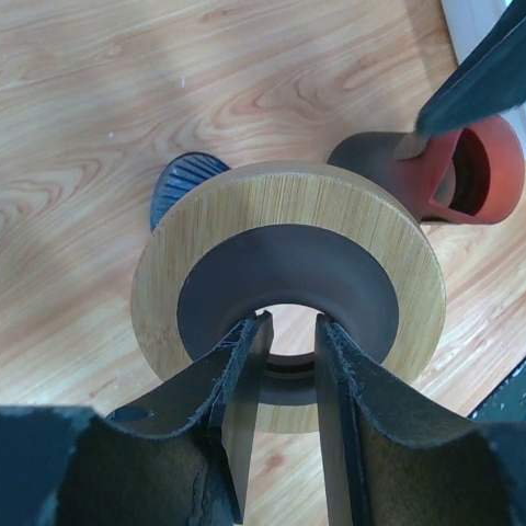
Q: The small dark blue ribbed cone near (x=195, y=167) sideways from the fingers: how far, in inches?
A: left: 2.3 in
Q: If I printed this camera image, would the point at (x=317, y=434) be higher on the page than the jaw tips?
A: no
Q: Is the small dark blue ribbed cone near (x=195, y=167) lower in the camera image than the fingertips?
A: no
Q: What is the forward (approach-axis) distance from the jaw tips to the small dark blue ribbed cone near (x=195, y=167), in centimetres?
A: 15.7 cm
